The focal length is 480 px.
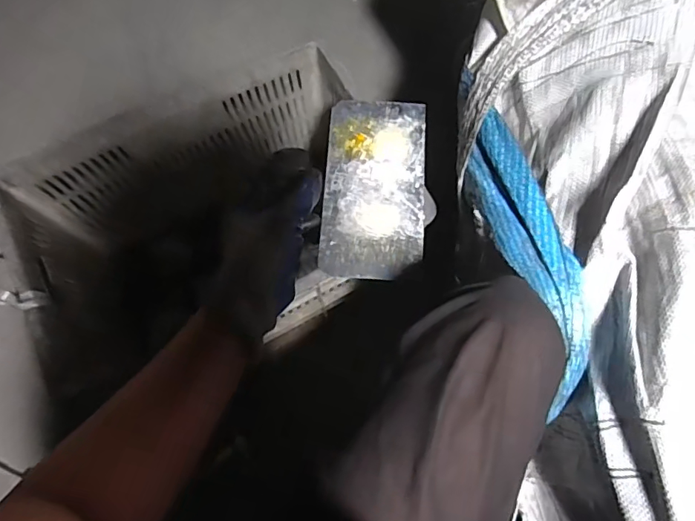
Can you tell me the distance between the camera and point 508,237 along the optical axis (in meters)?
0.391

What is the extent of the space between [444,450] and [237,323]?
16.8 centimetres

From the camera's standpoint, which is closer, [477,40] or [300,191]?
[300,191]

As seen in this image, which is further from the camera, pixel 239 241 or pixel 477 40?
pixel 477 40

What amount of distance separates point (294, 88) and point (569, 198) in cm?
44.6

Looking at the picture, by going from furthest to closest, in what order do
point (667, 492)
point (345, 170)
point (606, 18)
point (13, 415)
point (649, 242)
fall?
1. point (13, 415)
2. point (345, 170)
3. point (606, 18)
4. point (649, 242)
5. point (667, 492)

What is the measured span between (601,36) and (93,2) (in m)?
0.909

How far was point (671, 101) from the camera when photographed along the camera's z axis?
359 millimetres

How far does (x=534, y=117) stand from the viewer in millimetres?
460

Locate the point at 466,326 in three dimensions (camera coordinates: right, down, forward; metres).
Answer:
(0.087, 0.048, 0.347)

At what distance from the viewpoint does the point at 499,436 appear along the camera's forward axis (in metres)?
0.325

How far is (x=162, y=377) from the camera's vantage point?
320mm

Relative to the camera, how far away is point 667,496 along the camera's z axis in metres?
0.298

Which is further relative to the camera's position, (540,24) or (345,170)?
(345,170)

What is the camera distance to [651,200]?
1.162ft

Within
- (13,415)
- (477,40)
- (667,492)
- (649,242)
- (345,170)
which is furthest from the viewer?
(13,415)

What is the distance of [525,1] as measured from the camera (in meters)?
0.434

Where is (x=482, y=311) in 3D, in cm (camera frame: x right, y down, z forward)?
(9.9, 3.7, 34.8)

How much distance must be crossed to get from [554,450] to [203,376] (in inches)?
16.39

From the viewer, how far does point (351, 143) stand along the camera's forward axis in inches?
23.24

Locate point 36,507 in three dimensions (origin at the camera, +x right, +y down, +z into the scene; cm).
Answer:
(-17.4, 13.8, 27.3)

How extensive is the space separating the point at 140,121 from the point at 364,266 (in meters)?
0.350

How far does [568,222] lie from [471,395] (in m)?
0.174
